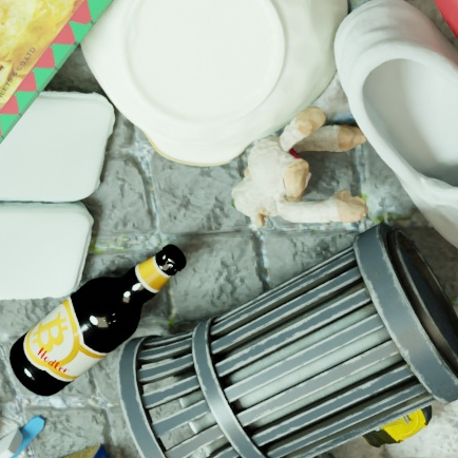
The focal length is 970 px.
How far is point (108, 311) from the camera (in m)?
0.78
